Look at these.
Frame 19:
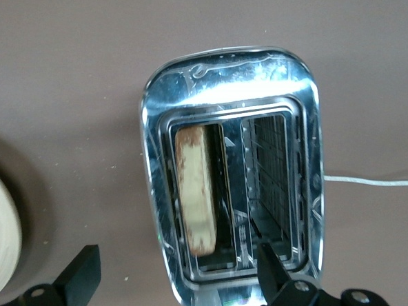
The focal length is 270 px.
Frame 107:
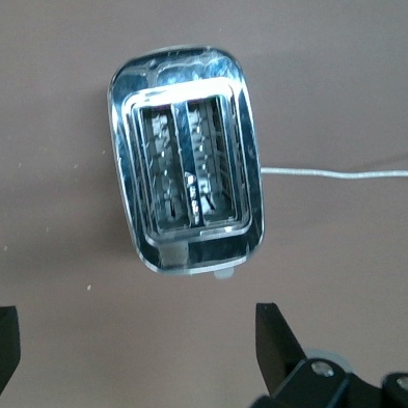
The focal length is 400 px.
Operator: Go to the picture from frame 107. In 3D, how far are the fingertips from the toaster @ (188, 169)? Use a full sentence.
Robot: The gap from the gripper tips to the toaster @ (188, 169) is around 0.281m.
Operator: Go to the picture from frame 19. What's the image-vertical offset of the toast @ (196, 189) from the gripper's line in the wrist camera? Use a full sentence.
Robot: The up/down move of the end effector in its own frame that lines it up with the toast @ (196, 189) is 0.019m up.
